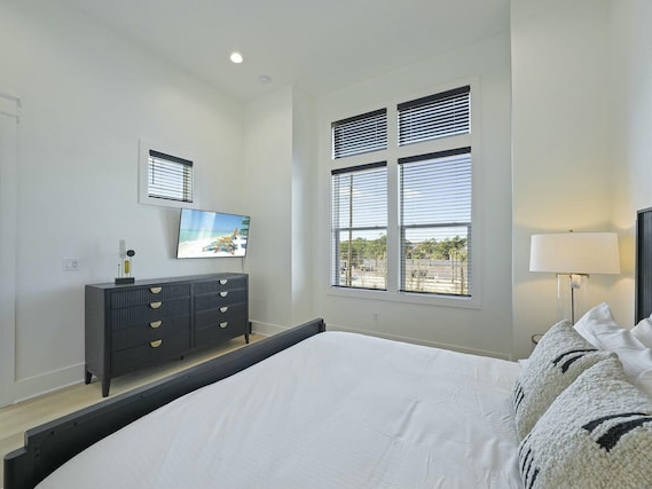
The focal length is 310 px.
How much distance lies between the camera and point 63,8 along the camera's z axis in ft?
9.06

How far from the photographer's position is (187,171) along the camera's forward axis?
3834 mm

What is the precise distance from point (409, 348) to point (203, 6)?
3.39 metres

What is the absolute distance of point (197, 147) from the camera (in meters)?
3.93

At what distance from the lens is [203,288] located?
342cm

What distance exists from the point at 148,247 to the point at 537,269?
3.64 metres

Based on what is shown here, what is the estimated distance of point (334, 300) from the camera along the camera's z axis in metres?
4.25

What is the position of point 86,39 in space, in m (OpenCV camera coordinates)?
(-2.26, -1.94, 2.92)

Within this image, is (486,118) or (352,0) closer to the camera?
(352,0)

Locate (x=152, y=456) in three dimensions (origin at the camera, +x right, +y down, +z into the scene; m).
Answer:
(-0.49, 0.61, 0.88)

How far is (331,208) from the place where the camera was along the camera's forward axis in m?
4.32

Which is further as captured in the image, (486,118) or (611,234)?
(486,118)

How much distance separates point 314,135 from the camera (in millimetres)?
4457

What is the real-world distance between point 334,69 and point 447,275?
284 cm

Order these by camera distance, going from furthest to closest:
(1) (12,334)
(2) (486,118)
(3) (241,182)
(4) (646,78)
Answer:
(3) (241,182) > (2) (486,118) > (1) (12,334) > (4) (646,78)

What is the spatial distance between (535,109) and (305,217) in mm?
2793

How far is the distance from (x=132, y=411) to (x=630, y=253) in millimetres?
2929

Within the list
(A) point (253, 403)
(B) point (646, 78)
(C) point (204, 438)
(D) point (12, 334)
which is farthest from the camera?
(D) point (12, 334)

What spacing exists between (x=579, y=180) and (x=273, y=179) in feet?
10.8

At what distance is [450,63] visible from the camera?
11.3 ft

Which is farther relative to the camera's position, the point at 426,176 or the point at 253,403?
the point at 426,176

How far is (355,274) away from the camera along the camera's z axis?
418 centimetres

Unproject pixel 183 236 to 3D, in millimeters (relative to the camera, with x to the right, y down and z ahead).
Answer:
(-1653, -94, 3596)
